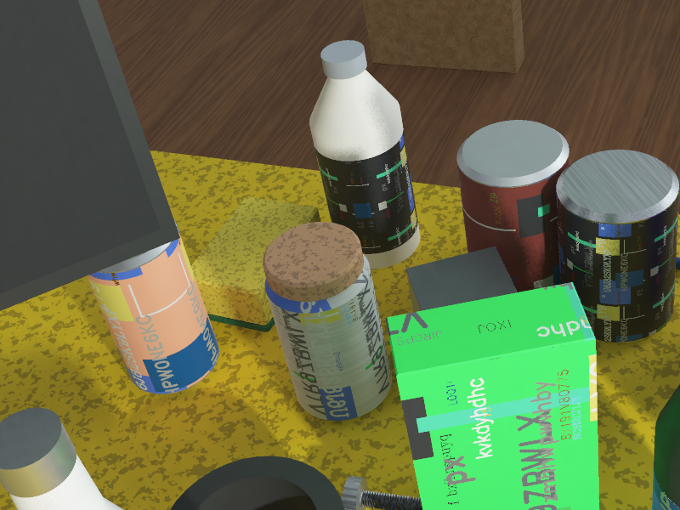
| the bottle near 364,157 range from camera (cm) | 72.5 |
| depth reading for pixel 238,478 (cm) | 59.7 |
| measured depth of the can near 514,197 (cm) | 67.1 |
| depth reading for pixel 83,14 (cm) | 51.3 |
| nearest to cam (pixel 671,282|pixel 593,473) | pixel 593,473 |
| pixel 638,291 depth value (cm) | 65.5 |
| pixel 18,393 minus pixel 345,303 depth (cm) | 13.9 |
